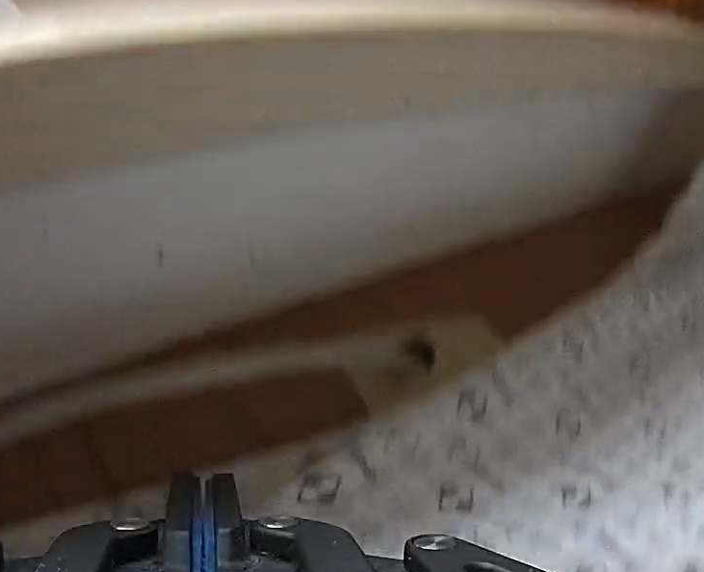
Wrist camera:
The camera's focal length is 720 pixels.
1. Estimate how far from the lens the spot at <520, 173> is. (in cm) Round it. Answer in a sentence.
The camera is separated from the spot at <520, 173> by 32 centimetres.
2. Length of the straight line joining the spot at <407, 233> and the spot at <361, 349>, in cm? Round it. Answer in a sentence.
Between the spot at <407, 233> and the spot at <361, 349>, the distance is 6 centimetres.
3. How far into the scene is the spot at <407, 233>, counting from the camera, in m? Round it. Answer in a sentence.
The spot at <407, 233> sits 0.29 metres from the camera.
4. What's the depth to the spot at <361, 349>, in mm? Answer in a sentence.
Measured from the camera, the spot at <361, 349> is 240 millimetres away.
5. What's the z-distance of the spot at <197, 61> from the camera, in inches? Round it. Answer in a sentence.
The depth of the spot at <197, 61> is 6 inches.
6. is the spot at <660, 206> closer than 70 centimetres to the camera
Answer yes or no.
Yes.
